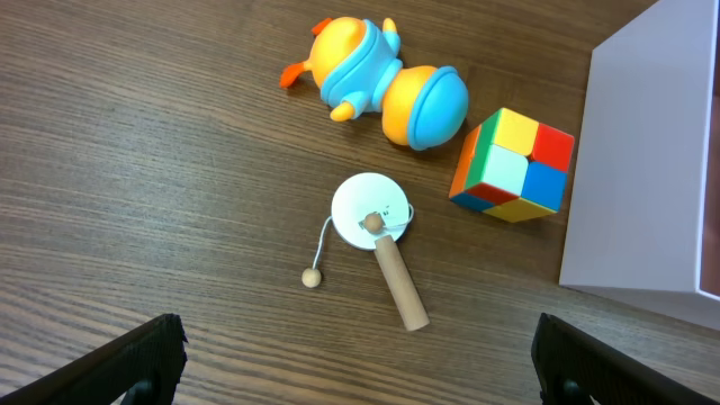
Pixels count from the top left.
[request] In this photo, does the spot at pixel (594, 201) lie less than 30 centimetres from the point the shot was taken from? Reply YES or NO.
[reply] YES
[request] In this photo, does the spot at pixel (96, 291) lie less than 10 centimetres from the point the shot was taken from? Reply YES or NO.
[reply] NO
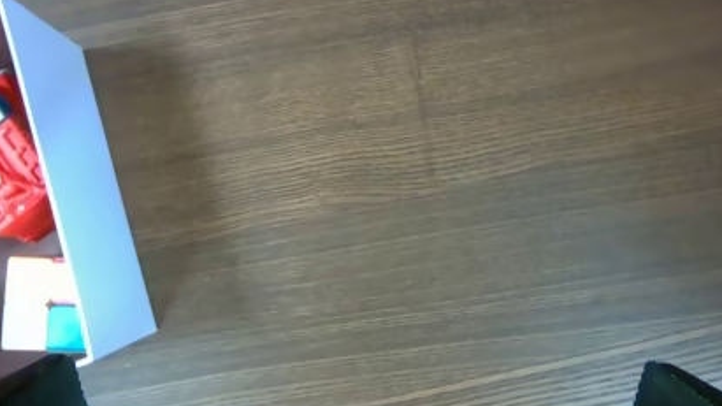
[request] In this photo, does the spot at pixel (459, 76) lie less than 20 centimetres from the point the shot was taken from? Reply YES or NO.
[reply] NO
[request] In this photo, does the spot at pixel (529, 222) lie less than 28 centimetres from the point the shot was taken from? Reply YES or NO.
[reply] NO
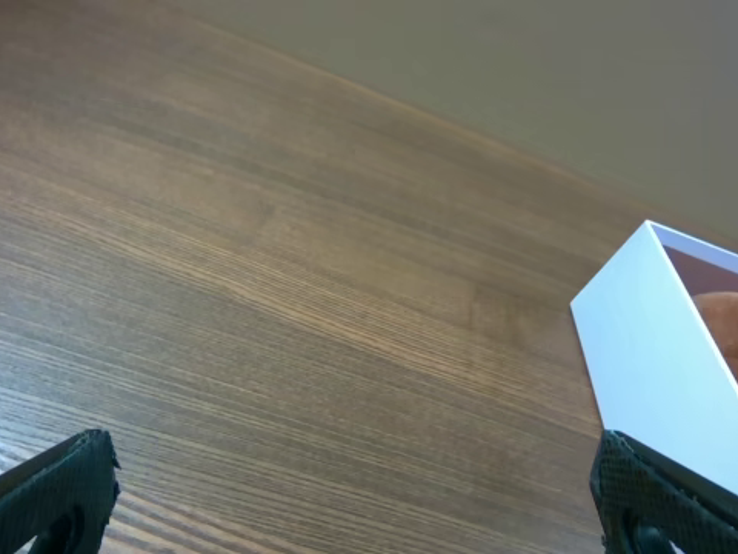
[request] In this photo, does the spot at pixel (560, 102) lie less than 80 centimetres from the point the shot was taken from? Reply YES or NO.
[reply] YES
[request] In this photo, does the spot at pixel (129, 191) lie less than 20 centimetres from the point the shot was taken from? Reply YES or NO.
[reply] NO
